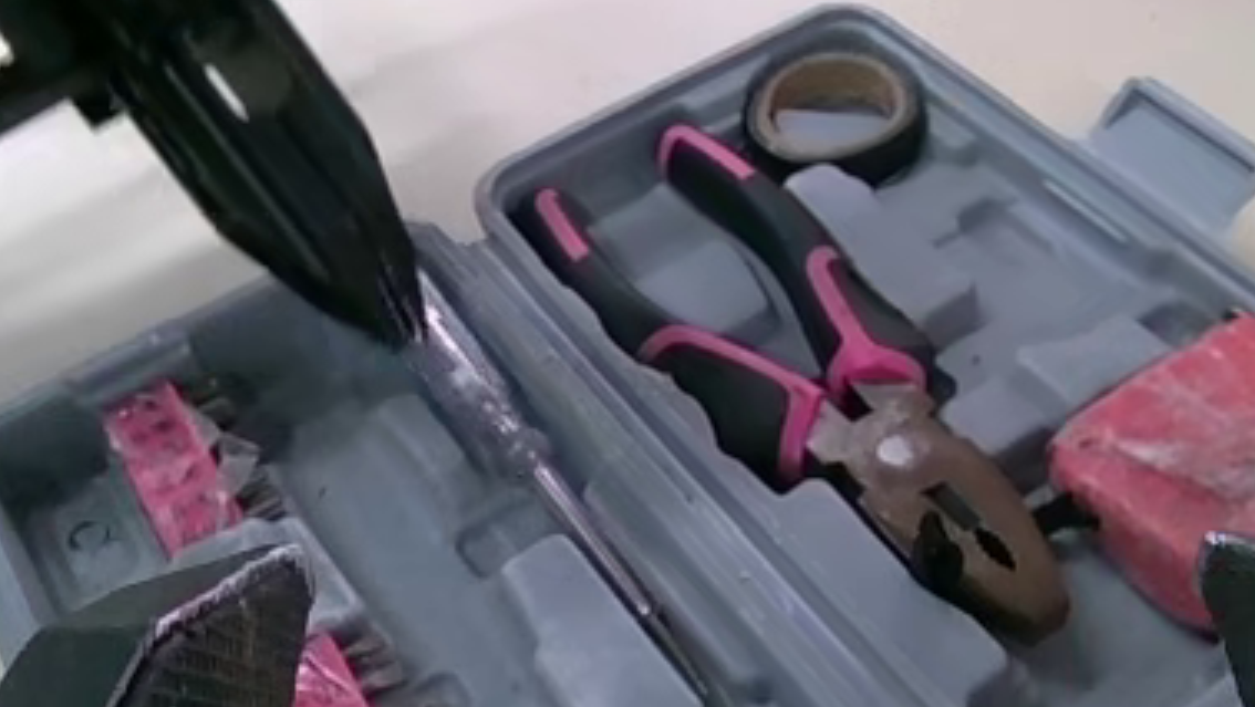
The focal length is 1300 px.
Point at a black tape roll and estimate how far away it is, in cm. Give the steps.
Location: (851, 87)
Endpoints: (745, 117), (924, 117)
Span in pixels = 924 − 745 = 179 px
Physical span ≈ 4.3 cm
Depth = focal length × physical span / span in pixels = 1300 × 4.3 / 179 = 31.2 cm
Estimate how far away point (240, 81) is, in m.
0.242
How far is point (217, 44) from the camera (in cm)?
24.1
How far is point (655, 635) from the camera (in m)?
0.235
